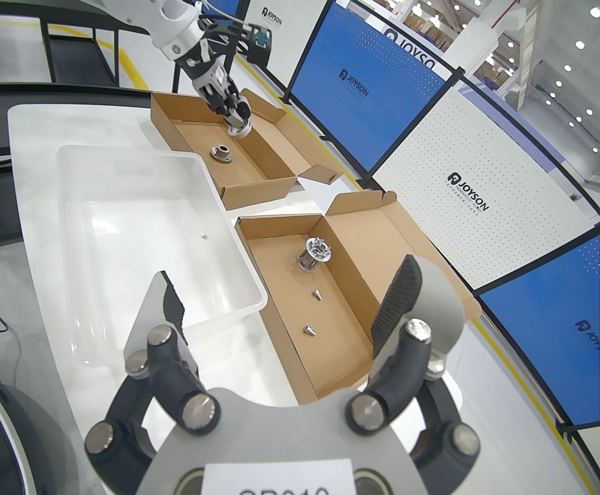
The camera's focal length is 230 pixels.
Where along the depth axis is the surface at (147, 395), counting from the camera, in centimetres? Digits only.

7.6

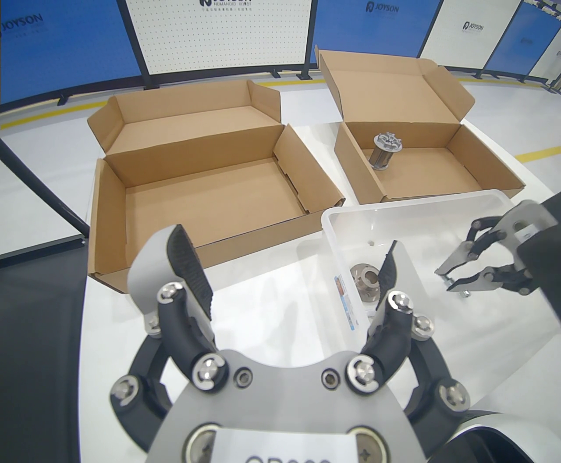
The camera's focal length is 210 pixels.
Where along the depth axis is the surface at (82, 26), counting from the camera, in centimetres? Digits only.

118.5

